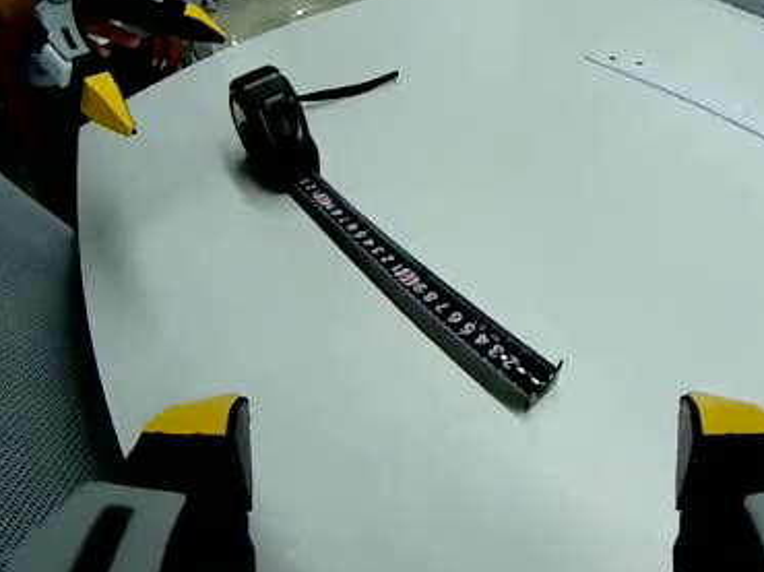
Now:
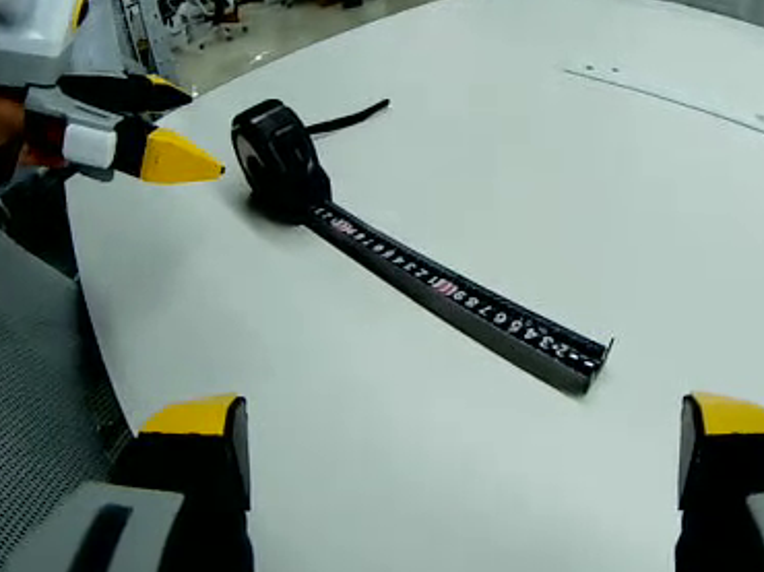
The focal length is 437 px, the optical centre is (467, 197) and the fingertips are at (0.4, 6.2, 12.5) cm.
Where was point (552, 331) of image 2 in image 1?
[504, 340]
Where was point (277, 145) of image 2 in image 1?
[266, 114]
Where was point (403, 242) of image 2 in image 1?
[376, 223]
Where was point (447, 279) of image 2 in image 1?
[410, 268]
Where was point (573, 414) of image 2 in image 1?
[518, 428]
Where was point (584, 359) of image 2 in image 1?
[531, 375]
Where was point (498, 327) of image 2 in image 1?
[450, 327]
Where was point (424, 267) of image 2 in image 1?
[391, 252]
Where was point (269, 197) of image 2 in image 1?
[259, 163]
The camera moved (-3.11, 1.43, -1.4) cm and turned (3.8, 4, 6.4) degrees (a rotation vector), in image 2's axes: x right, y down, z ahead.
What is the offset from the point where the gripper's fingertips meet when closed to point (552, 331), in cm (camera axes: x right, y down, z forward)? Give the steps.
In image 1: (504, 340)
Lens distortion: small
Corrected for the turn = (504, 340) rotated by (-3.8, -4, -6.4) degrees = (492, 369)
Parallax in x = 492 - 552 = -60 px
Pixels from centre = 492 - 467 = 25 px
Depth = (focal length × move right - pixels from centre × move ahead) / parallax = (437 × (-3.11) - 25 × (-1.4)) / (-60) = (-1359.07 - (-35)) / (-60) = -1324.07 / (-60) = 22.1 cm
Right of the camera ≈ 4.5 cm
Down from the camera ≈ 7.1 cm
Offset = (right, down, depth) - fingertips = (4.5, 7.1, 22.1) - (0.4, 6.2, 12.5) = (4.1, 0.9, 9.6) cm
If I closed now, would that point be between the fingertips? no
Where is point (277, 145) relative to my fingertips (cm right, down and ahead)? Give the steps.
In image 1: (266, 114)
Lens distortion: too large to triangulate
Depth by eye ≈ 29.8 cm
Right of the camera ≈ -13.9 cm
Down from the camera ≈ -3.8 cm
Offset = (right, down, depth) - fingertips = (-13.9, -3.8, 29.8) - (0.4, 6.2, 12.5) = (-14.3, -10.0, 17.3) cm
If I closed now, would that point be between the fingertips? no
